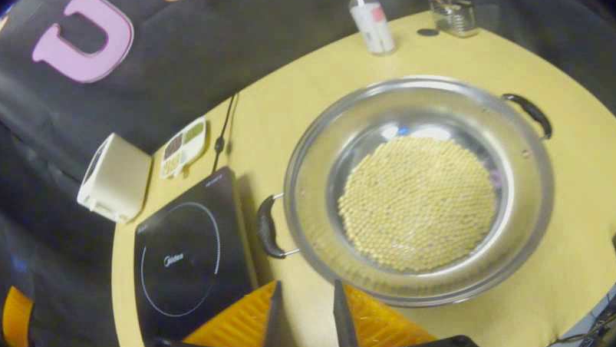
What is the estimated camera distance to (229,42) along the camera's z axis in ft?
1.580

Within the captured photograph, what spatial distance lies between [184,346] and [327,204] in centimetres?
25.2

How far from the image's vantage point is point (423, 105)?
0.281 meters

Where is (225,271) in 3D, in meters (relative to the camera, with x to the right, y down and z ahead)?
(-0.102, 0.136, 0.271)

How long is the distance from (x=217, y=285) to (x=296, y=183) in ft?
0.574

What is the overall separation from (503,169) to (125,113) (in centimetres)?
79.5

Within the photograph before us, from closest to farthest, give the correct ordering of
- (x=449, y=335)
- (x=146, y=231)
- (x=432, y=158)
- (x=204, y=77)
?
(x=449, y=335) → (x=432, y=158) → (x=146, y=231) → (x=204, y=77)

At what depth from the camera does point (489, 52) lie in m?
0.335

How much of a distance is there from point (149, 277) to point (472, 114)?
53.3 cm

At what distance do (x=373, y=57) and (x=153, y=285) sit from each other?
2.081ft

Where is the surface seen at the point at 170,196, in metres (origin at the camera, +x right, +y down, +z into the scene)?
(-0.311, 0.056, 0.496)

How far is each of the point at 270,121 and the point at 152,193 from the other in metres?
0.374

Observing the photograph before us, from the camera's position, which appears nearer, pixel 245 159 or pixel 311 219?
pixel 311 219

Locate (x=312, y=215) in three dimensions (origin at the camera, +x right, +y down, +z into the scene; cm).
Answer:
(0.5, 5.3, 27.4)

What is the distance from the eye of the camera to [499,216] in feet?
0.662

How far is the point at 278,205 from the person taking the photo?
0.357 metres

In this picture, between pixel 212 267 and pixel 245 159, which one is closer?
pixel 212 267

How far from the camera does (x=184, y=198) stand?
1.231 feet

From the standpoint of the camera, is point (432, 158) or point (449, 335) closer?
point (449, 335)

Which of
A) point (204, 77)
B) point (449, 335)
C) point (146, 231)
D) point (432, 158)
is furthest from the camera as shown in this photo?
point (204, 77)

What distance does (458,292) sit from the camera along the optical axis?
0.496 ft

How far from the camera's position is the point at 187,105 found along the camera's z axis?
58.6 cm

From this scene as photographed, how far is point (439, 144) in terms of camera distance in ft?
0.935
